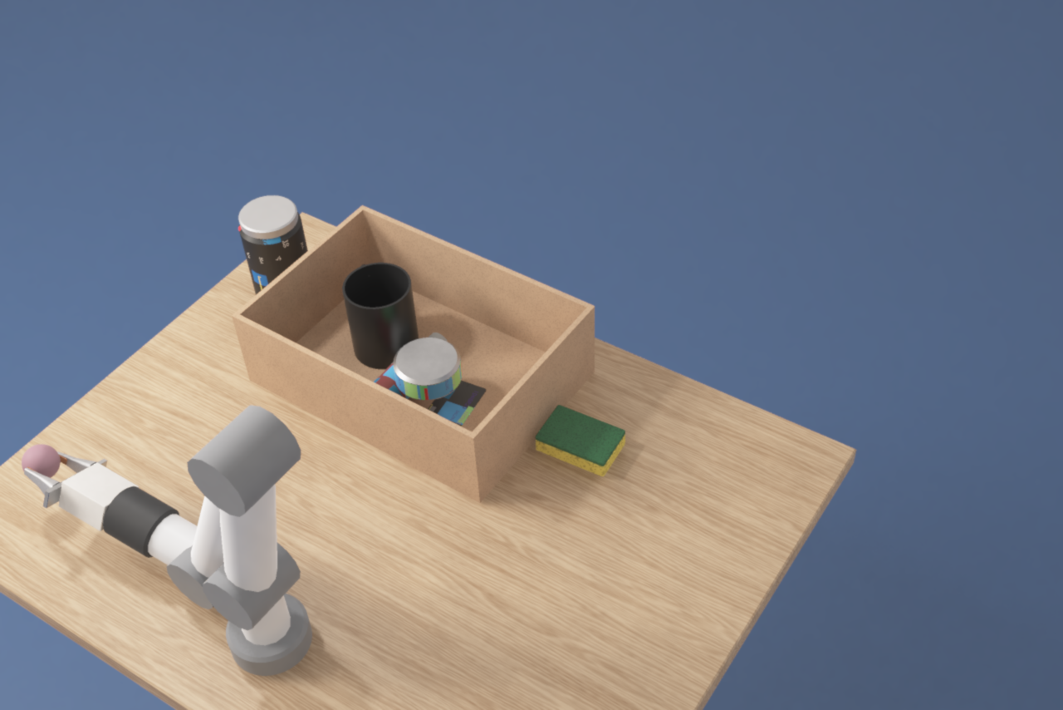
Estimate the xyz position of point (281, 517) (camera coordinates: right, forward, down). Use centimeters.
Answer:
(-30.2, 153.8, 19.6)

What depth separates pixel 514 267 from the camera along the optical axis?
299.8cm

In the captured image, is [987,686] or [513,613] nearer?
[513,613]

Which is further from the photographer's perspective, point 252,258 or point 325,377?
point 252,258

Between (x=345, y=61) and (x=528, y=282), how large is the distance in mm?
2200

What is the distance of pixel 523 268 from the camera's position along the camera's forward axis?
2.992 metres

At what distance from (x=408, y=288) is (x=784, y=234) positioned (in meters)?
1.608

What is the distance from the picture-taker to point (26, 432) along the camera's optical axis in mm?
2685

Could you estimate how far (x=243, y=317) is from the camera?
5.289ft

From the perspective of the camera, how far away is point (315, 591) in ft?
4.797

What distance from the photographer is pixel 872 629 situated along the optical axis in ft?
7.490

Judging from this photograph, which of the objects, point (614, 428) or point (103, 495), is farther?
point (614, 428)

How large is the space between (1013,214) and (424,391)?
200.9cm

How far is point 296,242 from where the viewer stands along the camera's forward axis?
5.674ft

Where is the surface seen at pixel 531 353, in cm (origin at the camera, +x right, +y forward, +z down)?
(-0.1, 171.3, -0.2)

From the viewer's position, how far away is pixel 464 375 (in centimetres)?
168.9

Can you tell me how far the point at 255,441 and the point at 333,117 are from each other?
96.47 inches
